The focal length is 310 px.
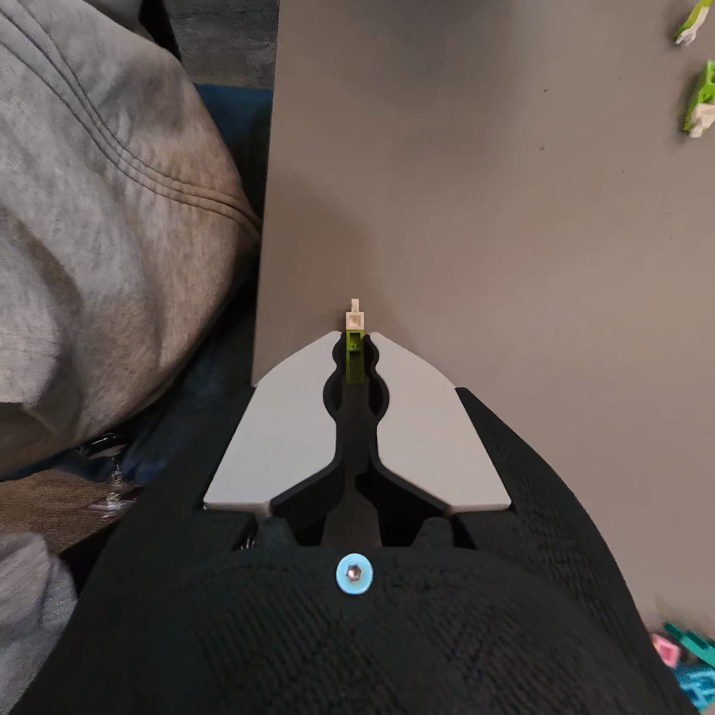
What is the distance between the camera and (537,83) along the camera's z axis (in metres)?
0.155

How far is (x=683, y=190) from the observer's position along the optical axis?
147 millimetres

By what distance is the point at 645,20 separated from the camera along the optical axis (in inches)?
6.11

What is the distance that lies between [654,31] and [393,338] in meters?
0.201

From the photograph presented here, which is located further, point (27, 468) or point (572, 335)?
point (27, 468)

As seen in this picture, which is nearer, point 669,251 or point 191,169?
point 669,251

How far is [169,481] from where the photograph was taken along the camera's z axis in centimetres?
6.8

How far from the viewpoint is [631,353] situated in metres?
0.141

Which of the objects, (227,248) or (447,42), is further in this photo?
(227,248)

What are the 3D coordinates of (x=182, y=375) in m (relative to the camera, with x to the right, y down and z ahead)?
(-0.146, 0.014, 0.262)

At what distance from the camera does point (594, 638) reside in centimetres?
4.4

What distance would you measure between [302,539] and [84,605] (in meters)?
0.101

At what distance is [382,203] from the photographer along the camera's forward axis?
154mm

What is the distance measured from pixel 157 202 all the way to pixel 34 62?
0.070m

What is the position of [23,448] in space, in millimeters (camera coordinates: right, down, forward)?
(-184, 50, 173)

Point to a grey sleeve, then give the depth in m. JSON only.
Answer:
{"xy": [84, 224], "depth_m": 0.140}

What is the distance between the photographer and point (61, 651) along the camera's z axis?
0.150ft

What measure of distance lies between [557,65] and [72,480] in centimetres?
126.8
